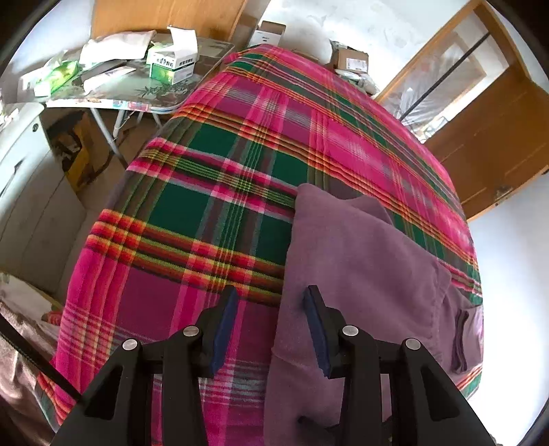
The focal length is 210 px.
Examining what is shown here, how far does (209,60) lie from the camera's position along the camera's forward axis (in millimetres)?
463

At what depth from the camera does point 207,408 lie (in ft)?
0.308

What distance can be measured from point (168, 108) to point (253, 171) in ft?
1.050

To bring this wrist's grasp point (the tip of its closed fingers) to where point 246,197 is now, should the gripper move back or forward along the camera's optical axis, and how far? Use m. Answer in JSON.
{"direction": "forward", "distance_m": 0.035}

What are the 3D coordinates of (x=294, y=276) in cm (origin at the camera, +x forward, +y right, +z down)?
(13.1, 1.3, 2.6)

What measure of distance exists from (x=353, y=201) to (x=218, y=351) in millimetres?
173

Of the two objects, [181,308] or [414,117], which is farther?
[414,117]

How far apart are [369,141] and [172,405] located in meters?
0.387

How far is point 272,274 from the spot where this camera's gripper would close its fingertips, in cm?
2.0

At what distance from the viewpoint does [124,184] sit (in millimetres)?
127

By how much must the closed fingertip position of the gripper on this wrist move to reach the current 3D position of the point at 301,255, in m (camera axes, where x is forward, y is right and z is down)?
(0.006, 0.018, -0.022)

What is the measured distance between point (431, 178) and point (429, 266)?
0.377 meters

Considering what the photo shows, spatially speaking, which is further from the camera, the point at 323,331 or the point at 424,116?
the point at 424,116

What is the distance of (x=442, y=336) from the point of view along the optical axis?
0.181 meters

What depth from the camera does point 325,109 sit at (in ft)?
0.946

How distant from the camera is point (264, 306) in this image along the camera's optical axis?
0.138m

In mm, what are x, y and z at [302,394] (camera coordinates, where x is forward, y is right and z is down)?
(103, 18, 98)

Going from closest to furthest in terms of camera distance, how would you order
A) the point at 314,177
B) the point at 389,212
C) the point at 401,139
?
the point at 314,177 → the point at 389,212 → the point at 401,139

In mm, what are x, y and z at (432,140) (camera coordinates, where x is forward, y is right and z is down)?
(1488, 1563, -940)

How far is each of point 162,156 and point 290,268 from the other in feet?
0.439

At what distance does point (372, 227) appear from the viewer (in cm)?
15.4

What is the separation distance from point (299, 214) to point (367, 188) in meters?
0.143

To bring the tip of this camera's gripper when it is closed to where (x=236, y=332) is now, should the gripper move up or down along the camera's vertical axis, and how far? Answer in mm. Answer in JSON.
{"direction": "down", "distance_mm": 27}

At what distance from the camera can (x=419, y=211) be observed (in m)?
0.294

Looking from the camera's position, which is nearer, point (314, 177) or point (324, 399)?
point (324, 399)

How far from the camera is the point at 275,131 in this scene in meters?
0.214

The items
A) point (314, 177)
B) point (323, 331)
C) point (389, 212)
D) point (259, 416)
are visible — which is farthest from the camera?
point (389, 212)
